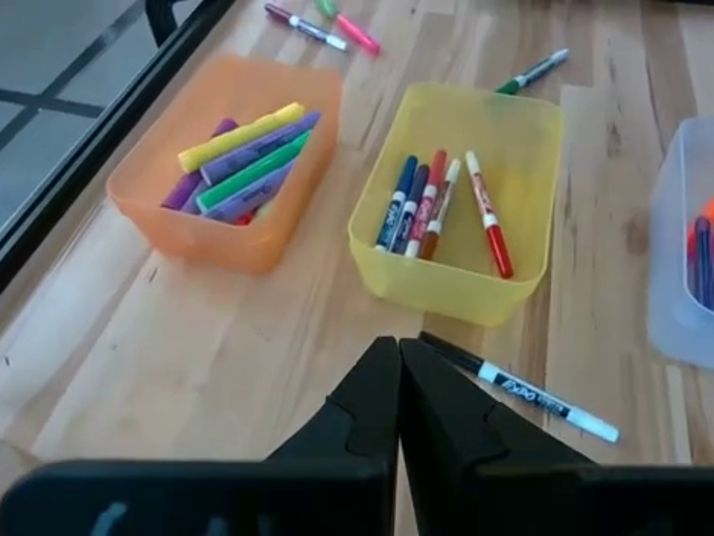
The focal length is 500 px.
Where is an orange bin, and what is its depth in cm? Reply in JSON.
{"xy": [239, 89], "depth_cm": 46.1}
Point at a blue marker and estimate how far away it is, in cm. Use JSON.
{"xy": [405, 181], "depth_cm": 42.1}
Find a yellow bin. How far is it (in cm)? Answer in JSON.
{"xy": [455, 119], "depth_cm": 42.7}
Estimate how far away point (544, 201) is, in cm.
36.5
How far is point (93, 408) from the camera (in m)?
0.326
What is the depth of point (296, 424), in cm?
31.6
